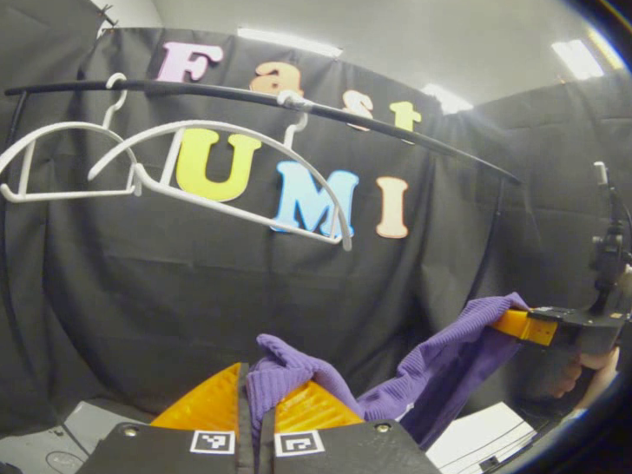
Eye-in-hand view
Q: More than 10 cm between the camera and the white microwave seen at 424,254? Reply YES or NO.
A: No white microwave visible
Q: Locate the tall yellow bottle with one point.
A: Not in the image
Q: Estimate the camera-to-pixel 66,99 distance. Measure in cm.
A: 62
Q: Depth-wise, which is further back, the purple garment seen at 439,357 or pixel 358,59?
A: pixel 358,59
